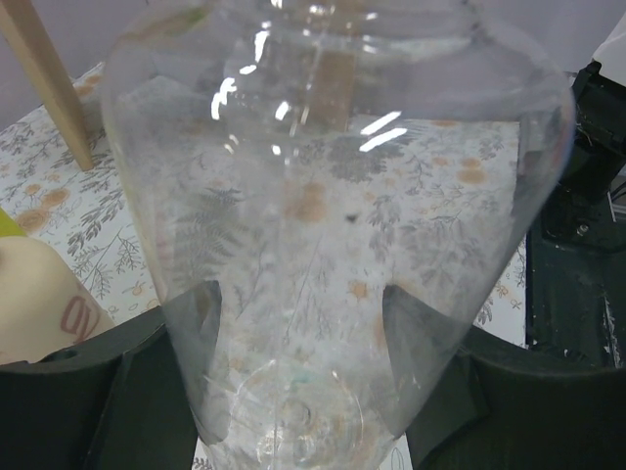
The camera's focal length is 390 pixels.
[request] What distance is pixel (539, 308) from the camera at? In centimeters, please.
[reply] about 34.9 cm
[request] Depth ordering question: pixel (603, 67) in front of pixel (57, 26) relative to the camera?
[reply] yes
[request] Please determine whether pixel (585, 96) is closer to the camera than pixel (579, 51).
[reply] yes
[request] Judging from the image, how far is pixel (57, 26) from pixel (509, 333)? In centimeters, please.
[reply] about 77.9 cm
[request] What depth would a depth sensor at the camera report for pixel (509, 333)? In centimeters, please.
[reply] about 33.1 cm
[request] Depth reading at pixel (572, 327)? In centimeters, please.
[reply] about 33.7 cm
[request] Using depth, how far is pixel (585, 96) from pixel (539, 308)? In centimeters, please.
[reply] about 20.8 cm
